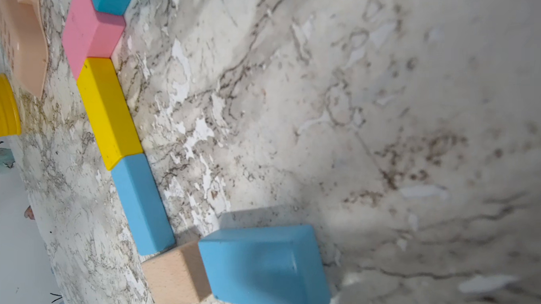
1. If a scanner read this picture from top to bottom, which of the pink block at 92,33 or the end light blue block at 264,267 would get scanned first?
the pink block
2. Suppose each object is pasted where the other one was. Is the pink block at 92,33 now to the right or left of the tan block at 174,272?
right
3. Looking at a transparency of this image from its reverse side, is the tan block at 174,272 to the left or right?
right
4. If the arm must grab whichever item is horizontally nearer the left edge of the image, which does it take, the end light blue block at 264,267 or the pink block at 92,33?
the pink block
5. Suppose a person claims the end light blue block at 264,267 is closer to the lens than the spine light blue block at 142,206. Is that person wrong or right?
right
6. Does the pink block at 92,33 miss out on being the less distant of it and the end light blue block at 264,267 from the lens?
yes
